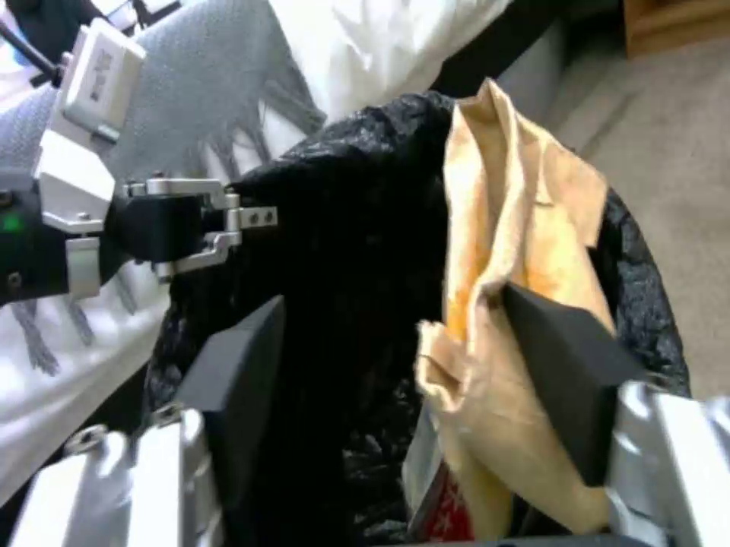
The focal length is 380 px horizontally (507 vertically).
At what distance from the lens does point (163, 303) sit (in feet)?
1.76

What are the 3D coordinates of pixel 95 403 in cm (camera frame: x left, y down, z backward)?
(37.4, 13.9, -51.6)

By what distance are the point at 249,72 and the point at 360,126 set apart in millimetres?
382

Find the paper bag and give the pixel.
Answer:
(502, 303)

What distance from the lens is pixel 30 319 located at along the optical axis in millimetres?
456

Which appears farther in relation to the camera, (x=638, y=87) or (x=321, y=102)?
(x=638, y=87)

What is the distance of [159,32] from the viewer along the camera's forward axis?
1.677 ft

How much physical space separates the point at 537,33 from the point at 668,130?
0.38m

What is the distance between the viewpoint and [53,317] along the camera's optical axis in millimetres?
466

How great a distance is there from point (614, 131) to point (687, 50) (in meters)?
0.35

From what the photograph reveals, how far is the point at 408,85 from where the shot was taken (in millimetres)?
721

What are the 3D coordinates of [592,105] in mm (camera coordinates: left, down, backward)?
(-643, -348, -1052)

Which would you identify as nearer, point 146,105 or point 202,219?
point 202,219

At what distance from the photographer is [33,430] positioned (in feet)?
1.55

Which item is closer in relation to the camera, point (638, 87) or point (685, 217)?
point (685, 217)

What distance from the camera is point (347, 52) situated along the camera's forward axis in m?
0.63

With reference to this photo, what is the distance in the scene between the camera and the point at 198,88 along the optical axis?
1.744ft

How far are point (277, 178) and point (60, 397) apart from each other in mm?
443
